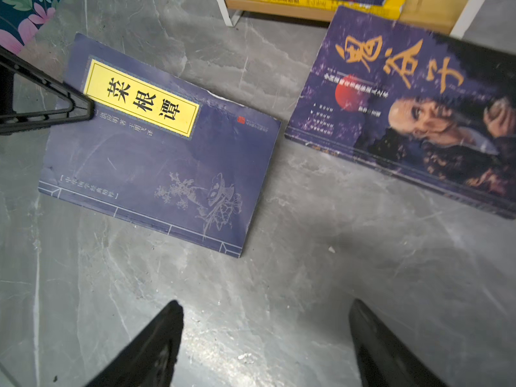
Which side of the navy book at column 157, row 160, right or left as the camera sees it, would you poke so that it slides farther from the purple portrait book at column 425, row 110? right
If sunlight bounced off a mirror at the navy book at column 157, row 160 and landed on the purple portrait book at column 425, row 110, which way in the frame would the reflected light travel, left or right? right
